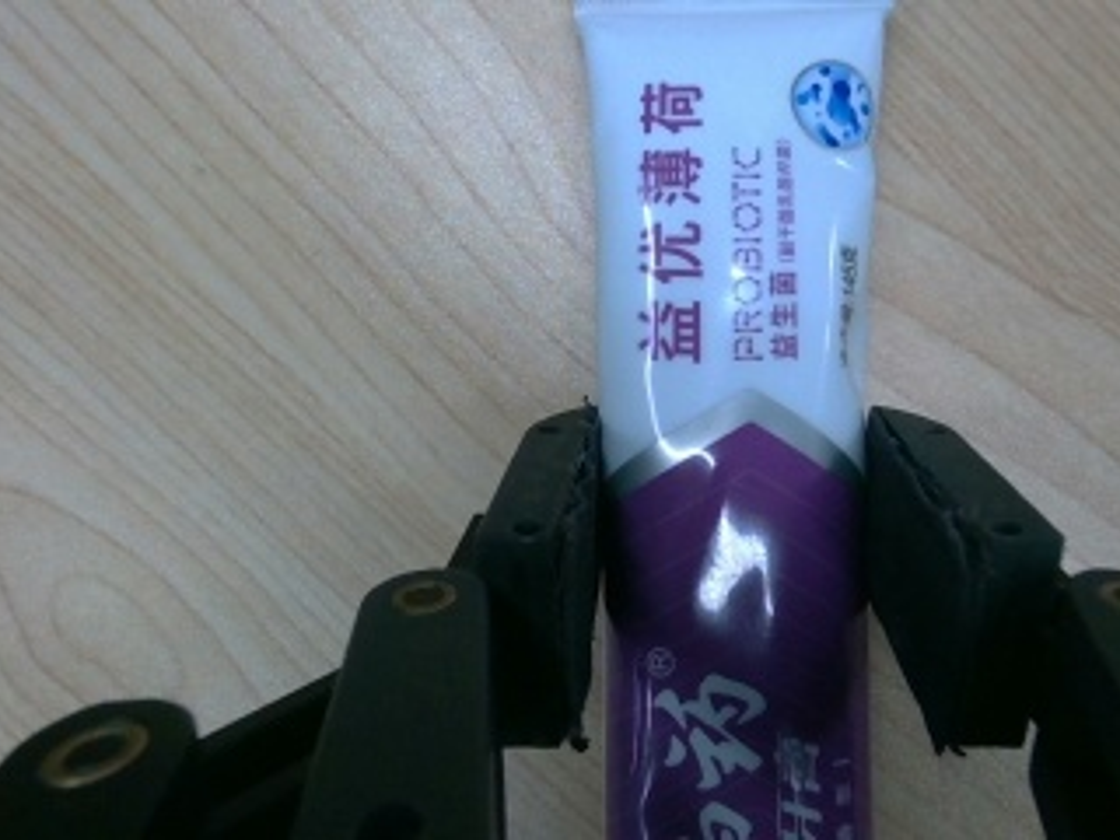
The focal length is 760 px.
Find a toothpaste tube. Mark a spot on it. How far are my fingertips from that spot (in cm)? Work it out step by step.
Where the fingertips would meet: at (731, 464), depth: about 11.2 cm
Toothpaste tube: at (733, 351), depth: about 8.5 cm
Ahead = object depth - fingertip depth = 8.5 - 11.2 = -2.7 cm
Right of the fingertips: about -0.2 cm
Down from the fingertips: about -1.4 cm
Straight-line distance = sqrt(ahead^2 + right^2 + down^2) = sqrt((-2.7)^2 + (-0.2)^2 + (-1.4)^2) = 3.0 cm
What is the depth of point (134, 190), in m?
0.12
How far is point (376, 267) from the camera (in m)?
0.12
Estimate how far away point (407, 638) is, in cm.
6.2
